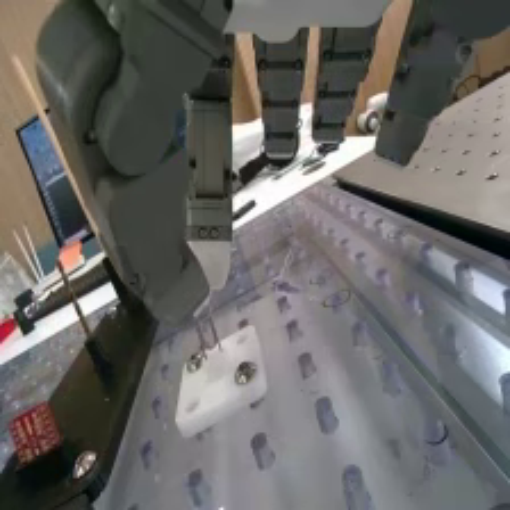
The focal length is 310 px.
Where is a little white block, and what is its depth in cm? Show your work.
Pixel: (224, 381)
Endpoints: (178, 401), (261, 354)
Size in pixels = sqrt((261 - 178)^2 + (401 - 354)^2) = 95 px
Actual size ≈ 4.0 cm
Depth = focal length * actual size / size in pixels = 310 * 4.0 / 95 = 13.1 cm
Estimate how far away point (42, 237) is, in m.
2.590
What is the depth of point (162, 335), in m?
0.218
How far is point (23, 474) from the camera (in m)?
0.141
